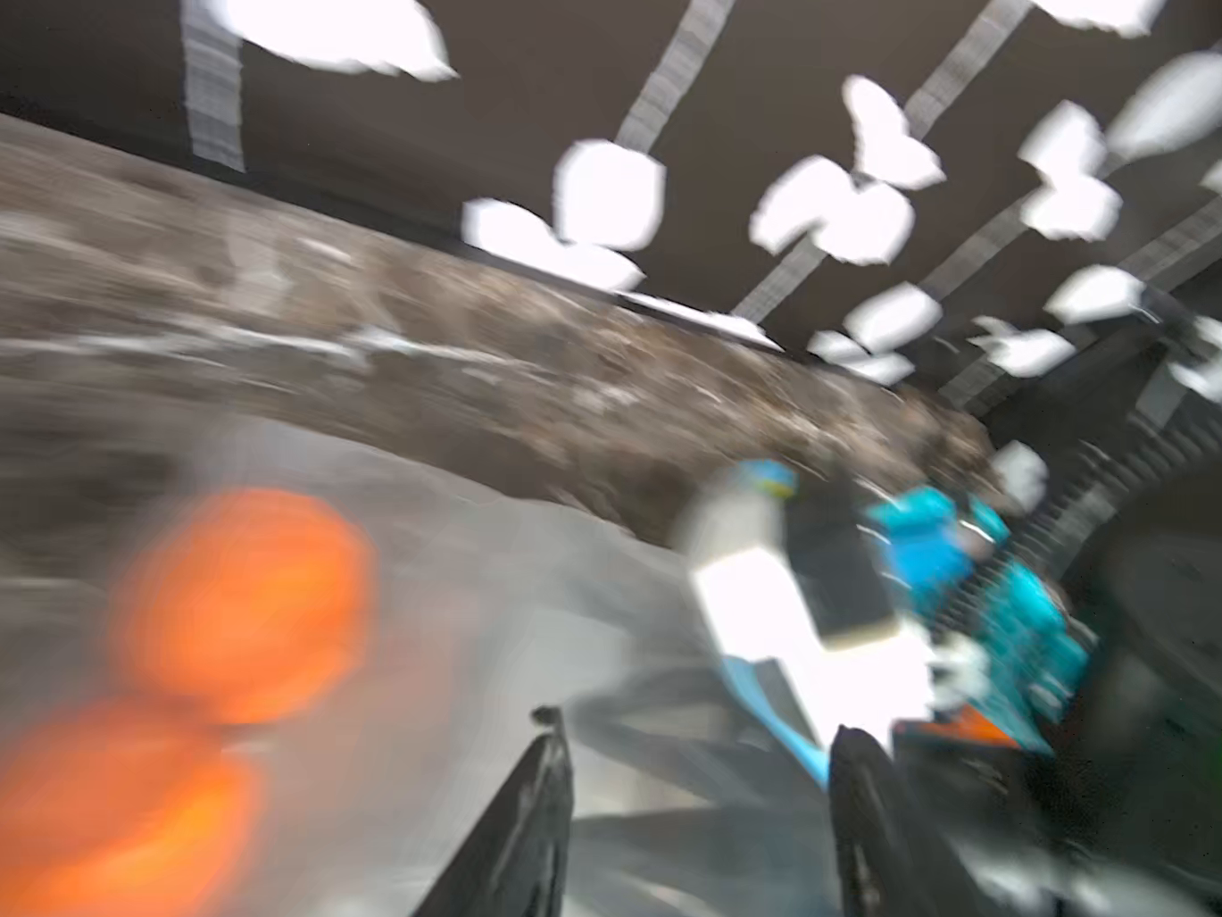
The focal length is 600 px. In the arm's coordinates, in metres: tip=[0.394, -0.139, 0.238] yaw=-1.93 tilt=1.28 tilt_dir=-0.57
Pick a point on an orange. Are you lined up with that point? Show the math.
Orange: at (85, 856)
Spot straight below the gripper: (365, 908)
Offset right in the picture: about -0.092 m
Offset up in the picture: about 0.008 m
Picture right, in the arm's axes = (cos(yaw), sin(yaw)) = (cos(-1.93), sin(-1.93)) = (-0.352, -0.936)
Picture up, in the arm's axes = (-sin(yaw), cos(yaw)) = (0.936, -0.352)
Move = offset right * picture right + offset up * picture up = -0.092 * (-0.352, -0.936) + 0.008 * (0.936, -0.352) = (0.040, 0.083) m
Target = tip + move = (0.394, -0.139) + (0.040, 0.083) = (0.434, -0.056) m
Distance to move = sqrt(0.040^2 + 0.083^2) = 0.092 m
Lined up (within 0.02 m)? 0.092 >= 0.02, so no
